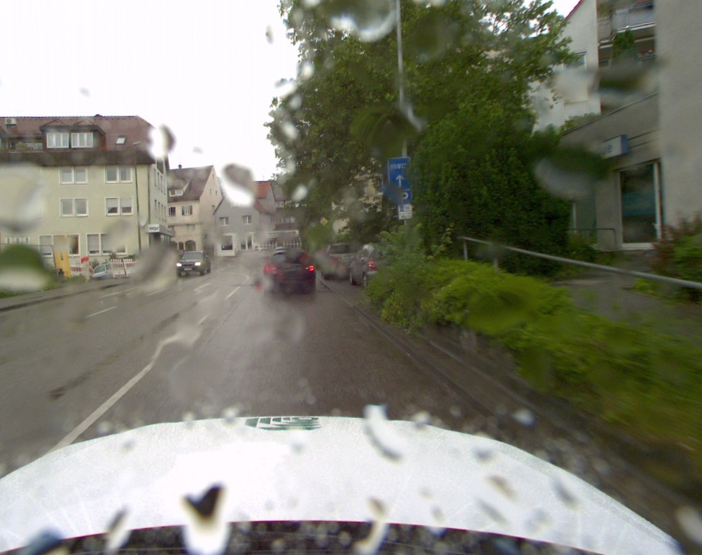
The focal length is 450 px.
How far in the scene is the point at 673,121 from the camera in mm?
8154

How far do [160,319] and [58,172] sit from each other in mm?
32700

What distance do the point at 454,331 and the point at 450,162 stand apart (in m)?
4.52

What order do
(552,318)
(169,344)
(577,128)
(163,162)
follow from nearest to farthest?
1. (552,318)
2. (169,344)
3. (577,128)
4. (163,162)

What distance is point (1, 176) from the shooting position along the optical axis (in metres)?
32.7

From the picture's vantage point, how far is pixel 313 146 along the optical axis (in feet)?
58.8

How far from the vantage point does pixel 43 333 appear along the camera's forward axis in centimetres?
810

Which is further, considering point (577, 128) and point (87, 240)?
point (87, 240)

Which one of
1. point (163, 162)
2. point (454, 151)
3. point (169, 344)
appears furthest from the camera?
point (163, 162)

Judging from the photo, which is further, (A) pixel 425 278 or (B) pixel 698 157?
(B) pixel 698 157

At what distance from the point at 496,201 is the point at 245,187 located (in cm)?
6563

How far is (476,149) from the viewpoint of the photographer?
9521 mm

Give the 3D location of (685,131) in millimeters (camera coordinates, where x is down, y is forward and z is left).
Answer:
(-2294, 8010, -5140)

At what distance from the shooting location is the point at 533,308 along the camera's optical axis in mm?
5078

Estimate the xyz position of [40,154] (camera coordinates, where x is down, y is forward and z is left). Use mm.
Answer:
(-9946, 33159, 25711)

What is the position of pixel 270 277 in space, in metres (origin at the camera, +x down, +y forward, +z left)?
(0.01, 14.31, 2.68)

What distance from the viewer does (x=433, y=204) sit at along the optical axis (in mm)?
10090

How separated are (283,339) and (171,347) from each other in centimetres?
184

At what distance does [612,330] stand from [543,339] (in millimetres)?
515

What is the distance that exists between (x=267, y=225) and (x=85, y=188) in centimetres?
3744

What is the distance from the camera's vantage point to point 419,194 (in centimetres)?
1061

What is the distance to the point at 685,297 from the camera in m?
6.94

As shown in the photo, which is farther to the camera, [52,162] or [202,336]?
[52,162]
